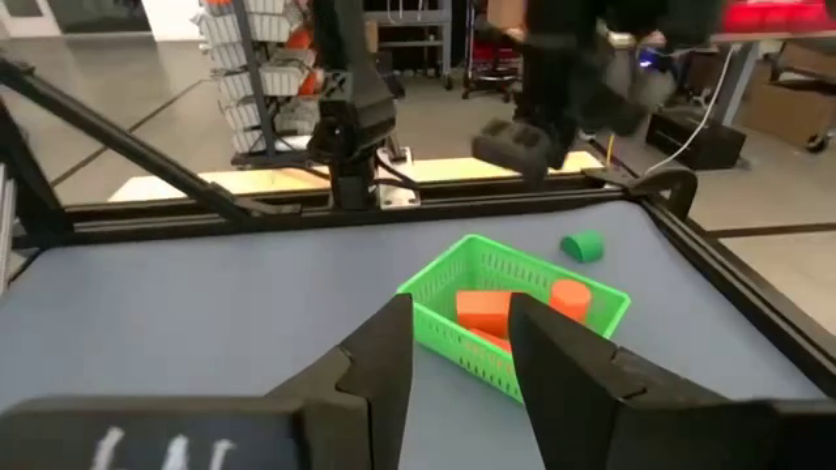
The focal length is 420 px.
Measured against the claw, the green tray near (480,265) lies right.
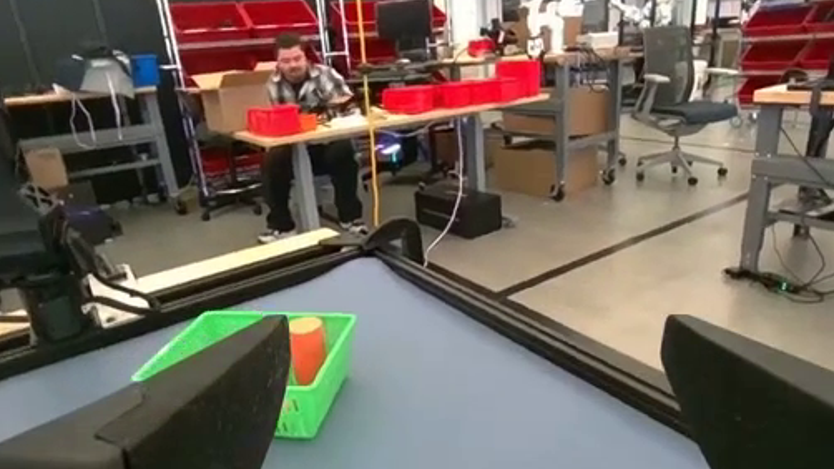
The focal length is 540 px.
Measured against the claw, the orange block near (306,326) lies left.
